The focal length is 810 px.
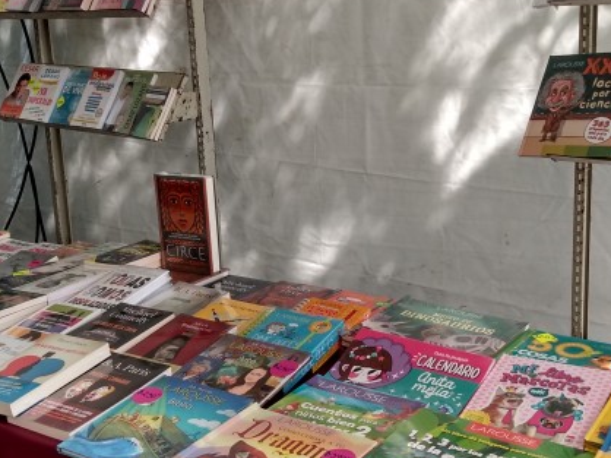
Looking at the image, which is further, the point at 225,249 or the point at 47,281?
the point at 225,249

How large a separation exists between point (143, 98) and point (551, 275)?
4.87 ft

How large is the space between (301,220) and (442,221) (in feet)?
1.85

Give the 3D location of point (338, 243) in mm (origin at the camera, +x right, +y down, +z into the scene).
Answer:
(118, 52, 2851)

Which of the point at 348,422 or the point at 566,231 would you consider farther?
the point at 566,231

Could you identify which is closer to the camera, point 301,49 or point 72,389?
point 72,389

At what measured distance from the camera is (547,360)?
150cm

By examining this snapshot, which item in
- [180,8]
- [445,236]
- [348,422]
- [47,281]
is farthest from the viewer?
[180,8]

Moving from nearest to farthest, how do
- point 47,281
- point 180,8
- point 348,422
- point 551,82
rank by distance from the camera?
point 348,422 < point 551,82 < point 47,281 < point 180,8

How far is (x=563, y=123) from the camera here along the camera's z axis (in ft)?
5.36

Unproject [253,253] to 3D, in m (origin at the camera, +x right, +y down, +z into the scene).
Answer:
(-0.20, 0.10, 3.12)

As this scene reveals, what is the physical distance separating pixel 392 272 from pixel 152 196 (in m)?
1.16

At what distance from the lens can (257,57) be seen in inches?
115

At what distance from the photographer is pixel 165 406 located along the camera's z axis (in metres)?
1.45

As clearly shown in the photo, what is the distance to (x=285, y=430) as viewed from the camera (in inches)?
52.4

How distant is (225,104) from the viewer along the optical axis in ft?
10.1

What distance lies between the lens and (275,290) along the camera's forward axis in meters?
1.97

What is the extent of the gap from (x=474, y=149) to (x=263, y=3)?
94 centimetres

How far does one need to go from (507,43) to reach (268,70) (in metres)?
0.92

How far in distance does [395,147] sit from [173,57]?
108 cm

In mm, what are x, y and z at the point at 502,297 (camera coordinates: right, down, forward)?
(627, 219, 2534)

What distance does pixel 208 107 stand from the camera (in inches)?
117

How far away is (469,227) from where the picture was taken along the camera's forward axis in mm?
2541
